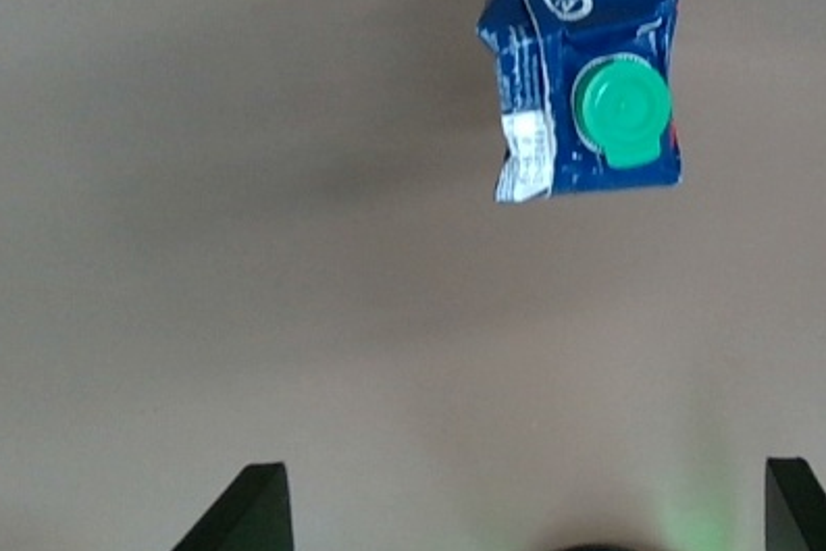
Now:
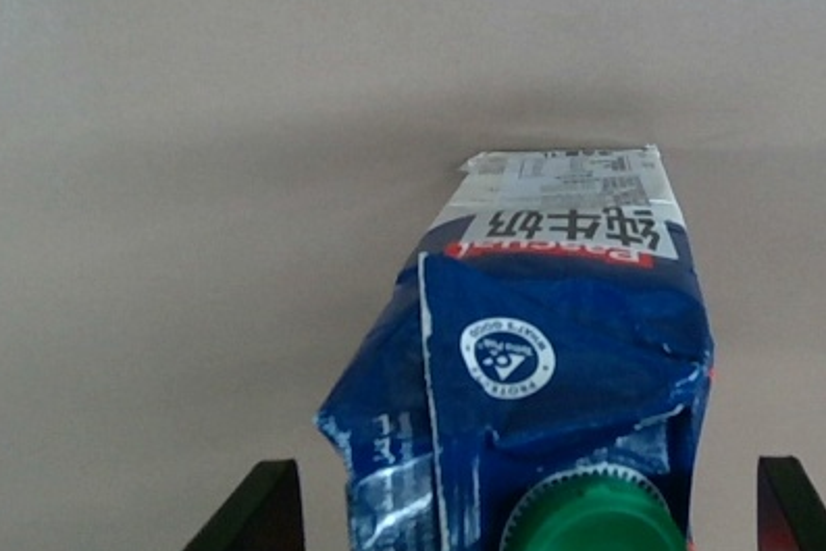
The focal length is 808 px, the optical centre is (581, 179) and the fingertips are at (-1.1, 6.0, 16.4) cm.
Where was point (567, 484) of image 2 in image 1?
[603, 61]
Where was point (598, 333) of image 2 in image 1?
out of view
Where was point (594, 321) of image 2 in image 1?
out of view
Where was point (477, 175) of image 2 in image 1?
out of view
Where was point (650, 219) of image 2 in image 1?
out of view
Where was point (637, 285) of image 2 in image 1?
out of view
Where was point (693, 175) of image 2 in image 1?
out of view
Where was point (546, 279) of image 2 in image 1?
out of view
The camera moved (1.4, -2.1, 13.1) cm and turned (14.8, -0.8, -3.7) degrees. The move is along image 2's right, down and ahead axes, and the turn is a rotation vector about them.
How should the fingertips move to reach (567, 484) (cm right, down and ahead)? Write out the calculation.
Match in image 1: (603, 61)
Lens distortion: small
With the camera's turn undone = (603, 61) rotated by (-14.8, 0.8, 3.7) degrees = (615, 273)
Disparity in y = 273 - 484 = -211 px
Pixels from centre = 273 - 179 = 94 px
Depth = (focal length × move down - pixels from centre × move ahead) / disparity = (808 × (-2.1) - 94 × 13.1) / (-211) = (-1696.8 - 1231.4) / (-211) = -2928.2 / (-211) = 13.9 cm
Right of the camera = (x - centre x) × depth / focal length = (567 - 581) × 13.9 / 808 = -0.2 cm
Down from the camera = (y - centre y) × depth / focal length = (484 - 179) × 13.9 / 808 = 5.2 cm
From the fingertips = (right, down, depth) - fingertips = (-0.2, 5.2, 13.9) - (-1.1, 6.0, 16.4) = (0.9, -0.8, -2.5) cm
Would closing now pinch that exact spot? yes
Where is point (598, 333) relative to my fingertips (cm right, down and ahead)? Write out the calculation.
Match in image 1: out of view, so can't triangulate
Depth by eye ≈ 15.3 cm
Right of the camera = (x - centre x) × depth / focal length = (598 - 581) × 15.3 / 808 = 0.3 cm
Down from the camera = (y - centre y) × depth / focal length = (333 - 179) × 15.3 / 808 = 2.9 cm
From the fingertips = (right, down, depth) - fingertips = (0.3, 2.9, 15.3) - (-1.1, 6.0, 16.4) = (1.4, -3.1, -1.1) cm
Would closing now pinch that exact spot? no
